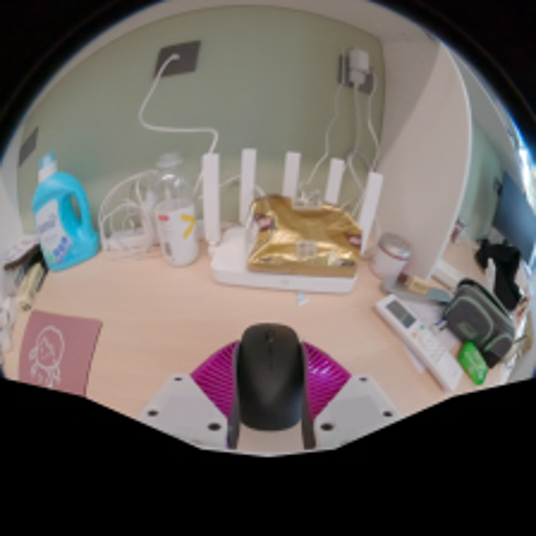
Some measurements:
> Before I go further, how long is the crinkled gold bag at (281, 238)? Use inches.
5.9 in
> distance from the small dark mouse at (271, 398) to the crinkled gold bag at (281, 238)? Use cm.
20.9 cm
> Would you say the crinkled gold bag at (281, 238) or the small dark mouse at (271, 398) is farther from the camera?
the crinkled gold bag
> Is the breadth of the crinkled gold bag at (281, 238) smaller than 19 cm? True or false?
true
